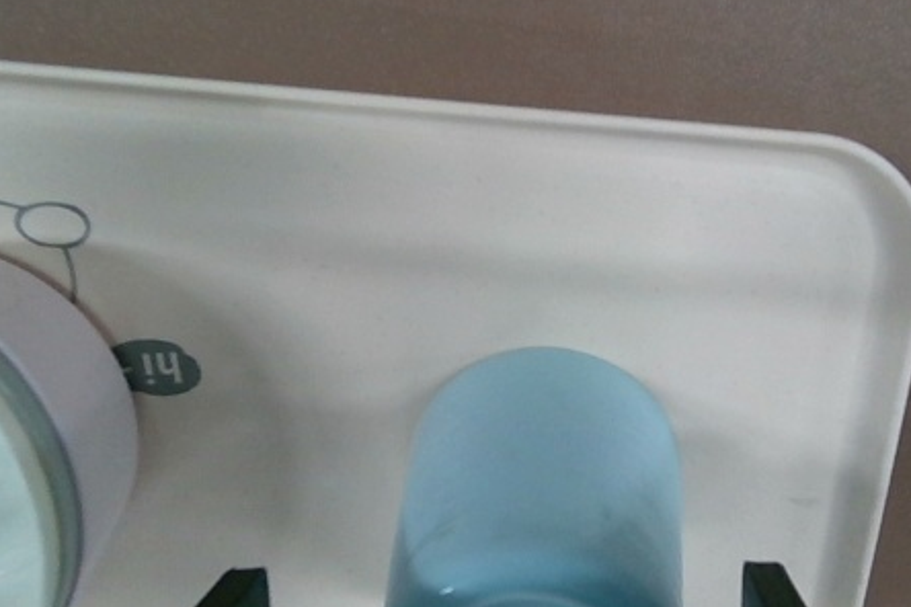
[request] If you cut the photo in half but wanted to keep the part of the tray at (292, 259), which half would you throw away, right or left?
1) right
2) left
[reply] 1)
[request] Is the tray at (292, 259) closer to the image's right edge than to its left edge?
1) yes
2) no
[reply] 2)
